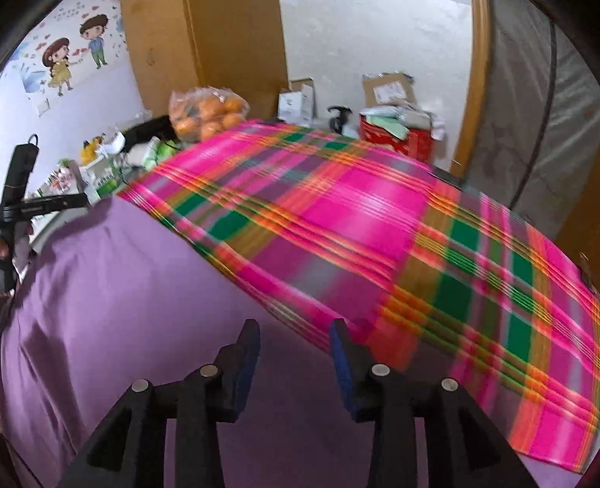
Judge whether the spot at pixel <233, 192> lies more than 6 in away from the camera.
yes

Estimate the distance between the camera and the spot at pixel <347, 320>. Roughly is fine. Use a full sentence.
The scene depth at the spot at pixel <347, 320> is 6 in.

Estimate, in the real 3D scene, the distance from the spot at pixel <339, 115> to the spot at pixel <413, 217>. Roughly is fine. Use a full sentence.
Between the spot at pixel <339, 115> and the spot at pixel <413, 217>, the distance is 43 in.

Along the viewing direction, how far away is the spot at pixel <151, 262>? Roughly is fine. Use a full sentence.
From the lens, the spot at pixel <151, 262> is about 7 in away.

